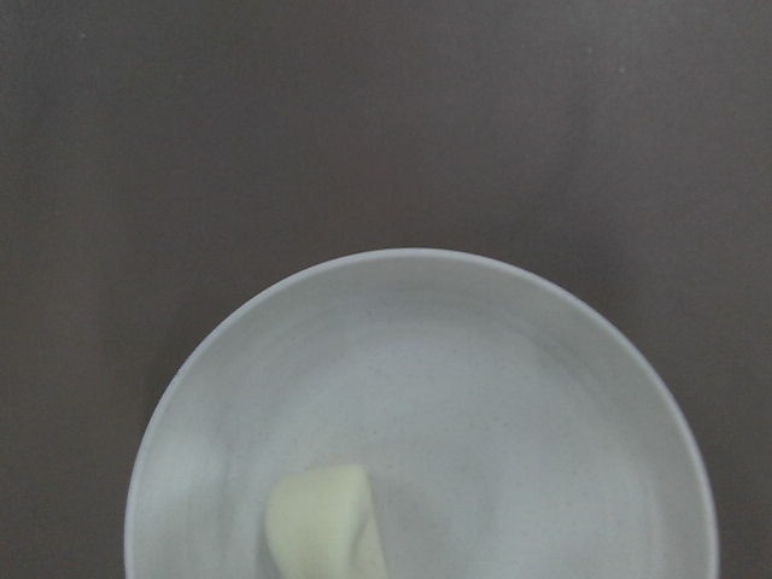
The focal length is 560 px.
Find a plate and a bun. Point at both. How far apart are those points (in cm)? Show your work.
Plate: pixel (483, 362), depth ≈ 20.8 cm
Bun: pixel (325, 527), depth ≈ 20.0 cm
Gap in the image plane ≈ 8.2 cm
Depth gap = 20.8 − 20.0 = 0.8 cm
Straight-line distance = √(gap in the image plane² + depth gap²) = √(8.2² + 0.8²) = 8.2 cm
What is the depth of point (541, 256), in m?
0.213
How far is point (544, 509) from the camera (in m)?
0.203
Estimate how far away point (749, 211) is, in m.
0.205
